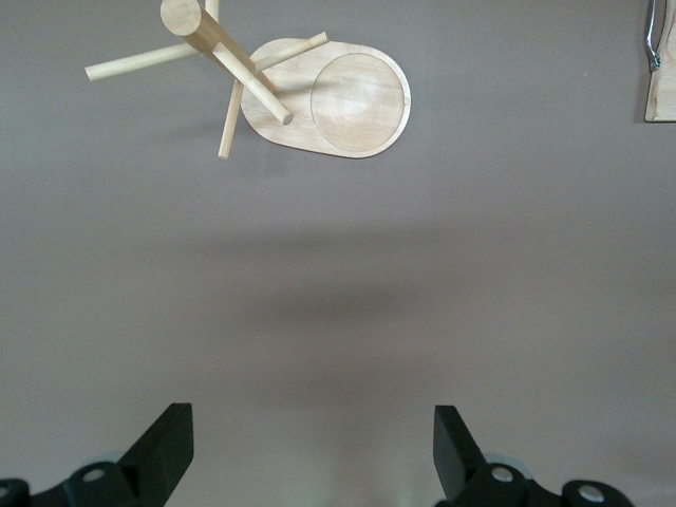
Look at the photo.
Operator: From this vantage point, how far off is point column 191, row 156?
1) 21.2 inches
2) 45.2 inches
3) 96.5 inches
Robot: 1
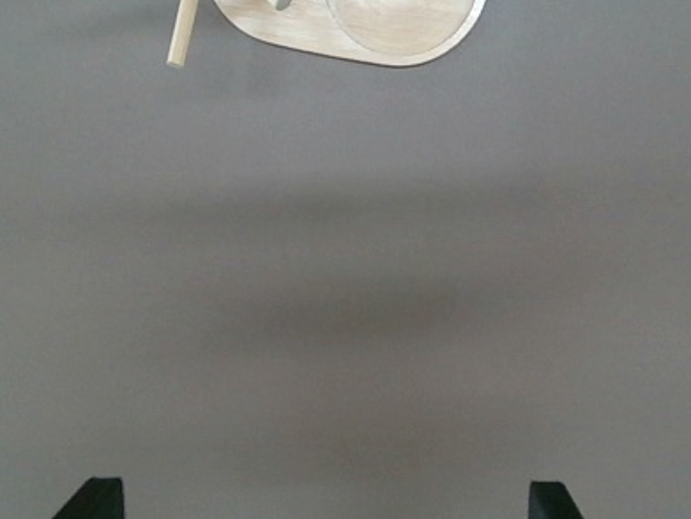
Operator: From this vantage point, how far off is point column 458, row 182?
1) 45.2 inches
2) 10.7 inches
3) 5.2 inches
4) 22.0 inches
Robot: 4
